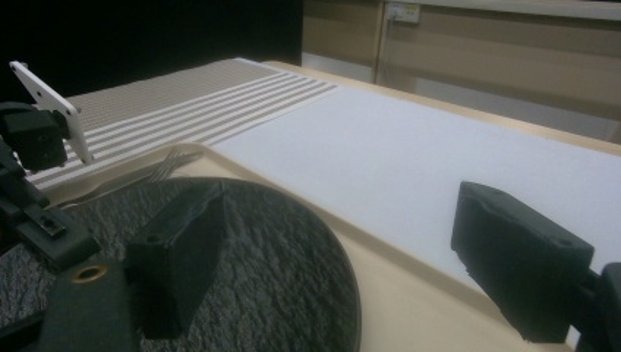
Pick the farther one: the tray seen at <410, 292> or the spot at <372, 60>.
the spot at <372, 60>

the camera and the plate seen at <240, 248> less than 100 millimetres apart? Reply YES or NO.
NO

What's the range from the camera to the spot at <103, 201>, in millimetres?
270 millimetres

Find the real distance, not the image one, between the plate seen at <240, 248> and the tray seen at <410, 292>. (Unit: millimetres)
117 millimetres

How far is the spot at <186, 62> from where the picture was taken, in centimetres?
80.9 centimetres

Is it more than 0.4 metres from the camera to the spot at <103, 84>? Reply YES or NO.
YES

